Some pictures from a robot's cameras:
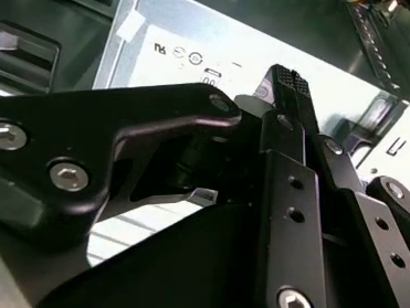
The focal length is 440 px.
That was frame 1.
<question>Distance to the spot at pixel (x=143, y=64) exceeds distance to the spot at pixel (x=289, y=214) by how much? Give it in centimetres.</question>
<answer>Approx. 12.8 cm.</answer>
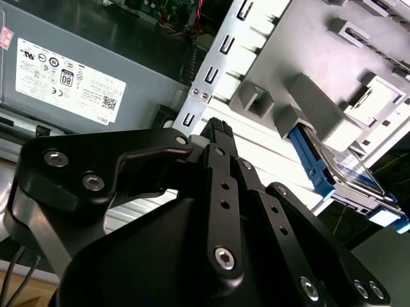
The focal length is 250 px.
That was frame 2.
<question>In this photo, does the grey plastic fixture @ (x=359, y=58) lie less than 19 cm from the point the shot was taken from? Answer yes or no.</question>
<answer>No.</answer>
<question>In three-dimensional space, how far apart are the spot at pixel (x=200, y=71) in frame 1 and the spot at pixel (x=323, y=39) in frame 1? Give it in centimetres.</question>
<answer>Approx. 6.9 cm.</answer>
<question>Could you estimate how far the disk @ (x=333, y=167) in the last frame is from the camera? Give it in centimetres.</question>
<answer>Approx. 26.9 cm.</answer>
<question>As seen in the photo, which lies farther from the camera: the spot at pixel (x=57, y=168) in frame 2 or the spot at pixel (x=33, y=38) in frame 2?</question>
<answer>The spot at pixel (x=33, y=38) in frame 2.</answer>
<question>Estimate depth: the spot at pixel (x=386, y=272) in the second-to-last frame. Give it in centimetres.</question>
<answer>Approx. 7.8 cm.</answer>
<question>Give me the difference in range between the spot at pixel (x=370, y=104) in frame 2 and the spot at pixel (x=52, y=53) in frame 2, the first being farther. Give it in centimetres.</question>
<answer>Approx. 16.7 cm.</answer>
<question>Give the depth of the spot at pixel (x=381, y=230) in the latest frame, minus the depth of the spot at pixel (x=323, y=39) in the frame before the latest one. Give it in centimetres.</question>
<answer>145.6 cm.</answer>
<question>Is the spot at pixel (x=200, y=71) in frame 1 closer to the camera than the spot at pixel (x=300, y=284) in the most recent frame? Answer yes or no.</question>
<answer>No.</answer>
